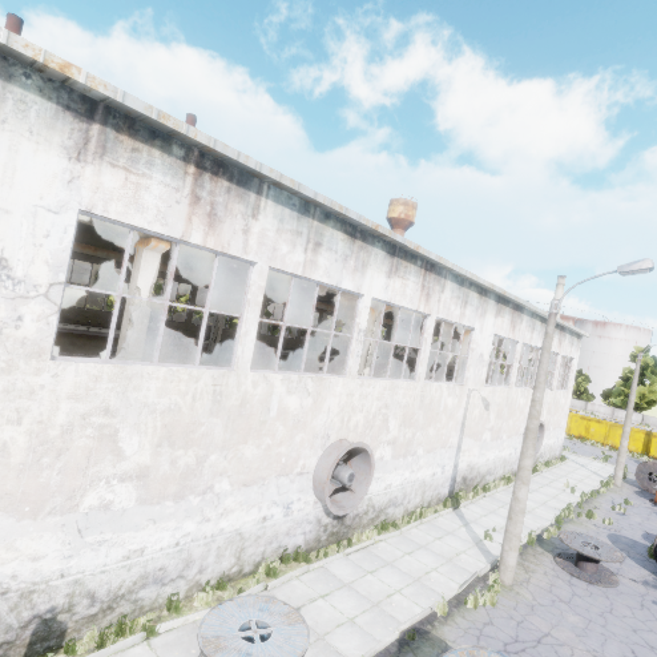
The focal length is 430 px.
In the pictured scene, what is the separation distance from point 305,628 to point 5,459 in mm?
6210

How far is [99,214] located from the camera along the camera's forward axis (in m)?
7.81

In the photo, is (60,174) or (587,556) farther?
(587,556)

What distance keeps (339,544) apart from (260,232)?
982 cm

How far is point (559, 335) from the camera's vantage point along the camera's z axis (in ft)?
92.2

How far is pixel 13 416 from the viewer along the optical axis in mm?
7345

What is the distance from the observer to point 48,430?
771 cm

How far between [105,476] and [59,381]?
6.94 feet

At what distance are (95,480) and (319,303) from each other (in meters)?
25.5

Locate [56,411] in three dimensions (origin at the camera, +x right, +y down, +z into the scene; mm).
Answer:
(-4710, 1455, 7762)

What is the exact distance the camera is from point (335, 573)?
11978 millimetres

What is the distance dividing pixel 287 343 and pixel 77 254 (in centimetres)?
1421

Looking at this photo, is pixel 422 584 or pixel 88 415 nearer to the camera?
pixel 88 415

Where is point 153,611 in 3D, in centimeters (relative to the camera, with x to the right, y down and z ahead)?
(-378, 618, 956)

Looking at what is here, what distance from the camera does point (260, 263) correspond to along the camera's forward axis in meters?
10.3

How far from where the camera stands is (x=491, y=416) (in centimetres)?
2153

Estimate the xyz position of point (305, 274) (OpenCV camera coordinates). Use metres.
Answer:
(-0.58, -1.42, 11.35)

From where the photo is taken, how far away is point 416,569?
12.9 metres

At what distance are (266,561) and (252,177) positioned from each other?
9985 millimetres

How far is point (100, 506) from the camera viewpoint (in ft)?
27.8

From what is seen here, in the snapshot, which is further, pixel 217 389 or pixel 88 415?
pixel 217 389

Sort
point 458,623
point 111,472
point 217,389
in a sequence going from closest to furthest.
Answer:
point 111,472
point 217,389
point 458,623

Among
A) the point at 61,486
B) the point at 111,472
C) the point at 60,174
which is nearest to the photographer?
the point at 60,174
